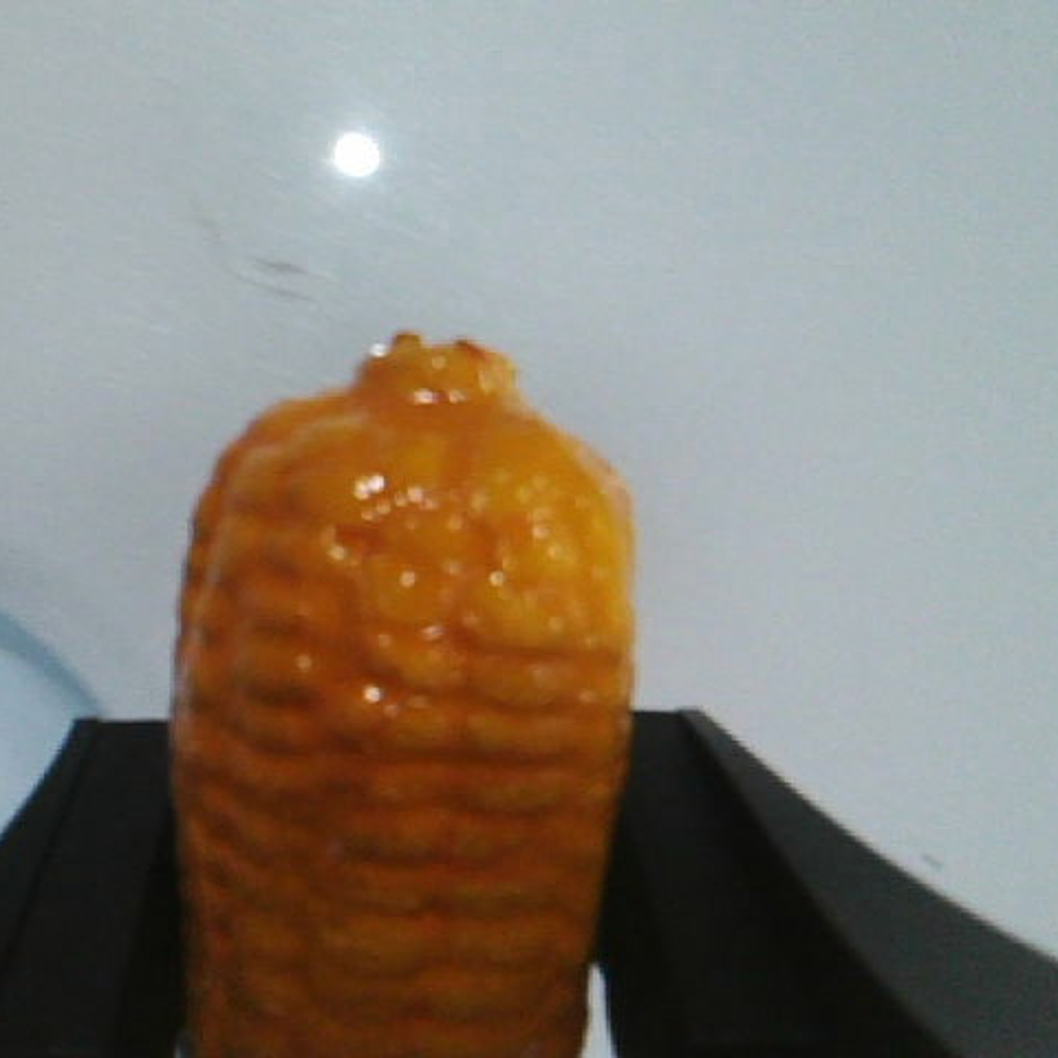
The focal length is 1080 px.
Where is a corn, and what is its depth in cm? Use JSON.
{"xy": [406, 660], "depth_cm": 8.3}
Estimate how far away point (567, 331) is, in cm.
27.4
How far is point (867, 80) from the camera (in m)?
0.285
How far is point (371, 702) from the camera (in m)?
0.083
